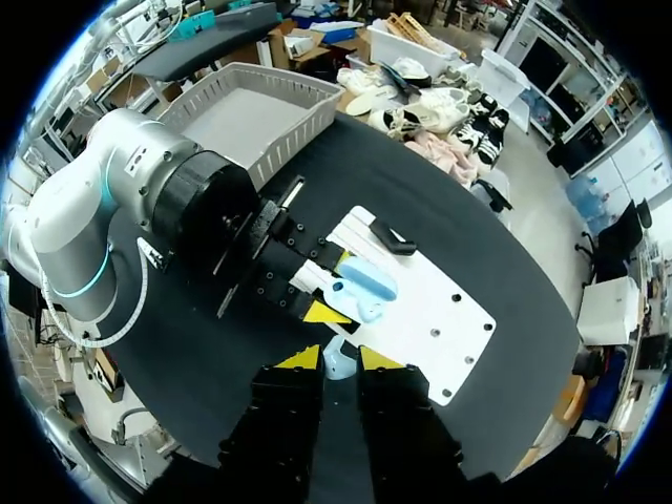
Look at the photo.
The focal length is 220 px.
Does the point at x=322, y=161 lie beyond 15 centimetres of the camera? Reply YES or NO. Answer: YES
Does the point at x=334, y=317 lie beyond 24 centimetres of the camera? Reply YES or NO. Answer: NO
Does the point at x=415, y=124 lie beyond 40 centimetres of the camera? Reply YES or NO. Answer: YES
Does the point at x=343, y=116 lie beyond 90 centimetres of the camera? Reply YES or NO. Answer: NO
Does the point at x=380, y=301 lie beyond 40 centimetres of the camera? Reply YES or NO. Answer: NO
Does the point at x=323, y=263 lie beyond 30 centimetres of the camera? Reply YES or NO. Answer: NO
